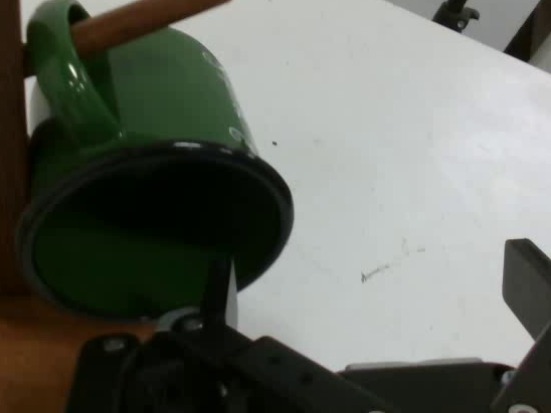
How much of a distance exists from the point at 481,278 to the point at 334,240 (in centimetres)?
9.0

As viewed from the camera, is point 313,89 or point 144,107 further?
point 313,89

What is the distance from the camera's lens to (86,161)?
169 millimetres

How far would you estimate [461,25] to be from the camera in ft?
2.154

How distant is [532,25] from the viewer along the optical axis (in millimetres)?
1252

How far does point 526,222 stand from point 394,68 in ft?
0.481

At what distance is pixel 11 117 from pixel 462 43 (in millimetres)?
415

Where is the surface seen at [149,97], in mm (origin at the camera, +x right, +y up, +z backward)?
(-39, 33, -185)

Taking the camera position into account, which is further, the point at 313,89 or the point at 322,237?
the point at 313,89

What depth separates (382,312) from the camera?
32.3 centimetres

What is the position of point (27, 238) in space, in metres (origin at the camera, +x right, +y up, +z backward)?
(-0.075, -0.010, -0.184)

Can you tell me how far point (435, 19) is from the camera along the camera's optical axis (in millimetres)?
665

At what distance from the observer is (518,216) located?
15.75 inches

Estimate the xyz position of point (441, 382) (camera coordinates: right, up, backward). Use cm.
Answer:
(2.9, -3.1, -11.0)

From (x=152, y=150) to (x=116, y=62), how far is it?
0.131 feet

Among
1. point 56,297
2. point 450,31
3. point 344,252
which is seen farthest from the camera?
point 450,31

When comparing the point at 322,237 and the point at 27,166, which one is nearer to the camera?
the point at 27,166

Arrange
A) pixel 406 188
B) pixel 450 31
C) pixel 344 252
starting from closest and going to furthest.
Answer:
pixel 344 252 < pixel 406 188 < pixel 450 31

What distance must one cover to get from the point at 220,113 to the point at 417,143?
0.245 metres

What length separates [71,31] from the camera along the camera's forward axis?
0.550ft

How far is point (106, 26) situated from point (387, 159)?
25.8cm

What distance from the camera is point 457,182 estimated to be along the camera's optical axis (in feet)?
1.321

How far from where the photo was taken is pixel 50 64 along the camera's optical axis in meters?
0.164
